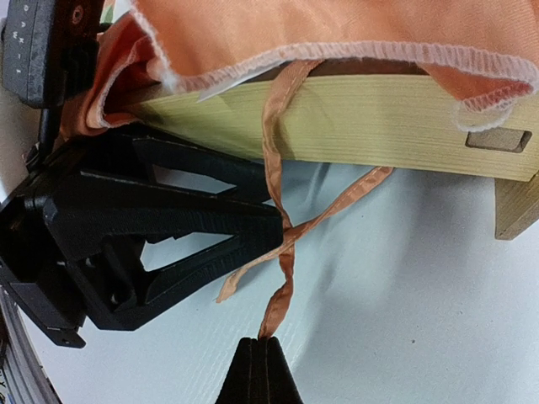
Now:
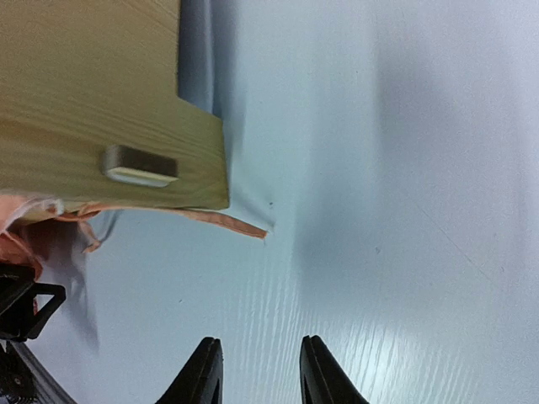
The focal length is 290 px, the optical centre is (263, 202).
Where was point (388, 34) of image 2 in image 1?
out of view
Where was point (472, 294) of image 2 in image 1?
out of view
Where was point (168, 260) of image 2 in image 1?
[409, 280]
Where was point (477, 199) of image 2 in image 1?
out of view
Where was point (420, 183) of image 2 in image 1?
out of view
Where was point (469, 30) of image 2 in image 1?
out of view
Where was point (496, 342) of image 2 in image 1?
out of view
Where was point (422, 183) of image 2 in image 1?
out of view
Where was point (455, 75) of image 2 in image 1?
out of view
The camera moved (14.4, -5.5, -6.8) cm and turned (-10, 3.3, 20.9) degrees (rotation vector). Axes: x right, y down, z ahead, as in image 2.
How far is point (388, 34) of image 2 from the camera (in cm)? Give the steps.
Match in image 1: out of view, so can't triangulate
Estimated depth ~ 14.2 cm
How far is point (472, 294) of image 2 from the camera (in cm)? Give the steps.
Match in image 1: out of view, so can't triangulate
Estimated depth ~ 11.7 cm
